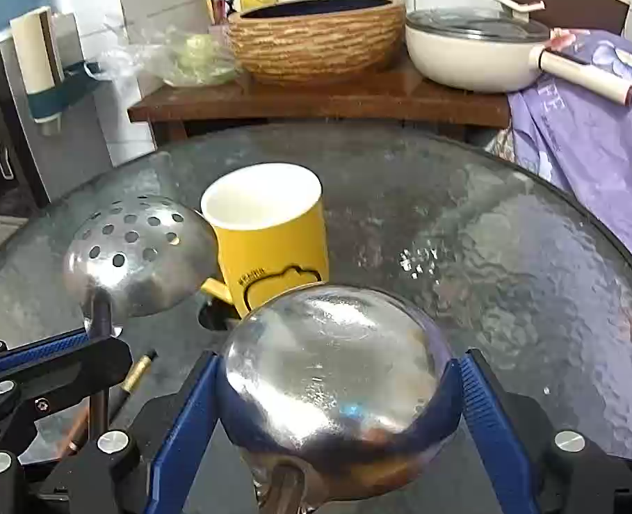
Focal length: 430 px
Weighing point column 607, row 98 against point column 308, row 368 for camera distance, the nearer is point column 308, row 368.
As for point column 465, row 209 and point column 368, row 323, the farther away is point column 465, row 209.
Out of point column 525, row 337 and point column 398, row 58, the one further from the camera is point column 398, row 58.
From the viewpoint of this photo, point column 389, row 481 is 9.6 cm away.
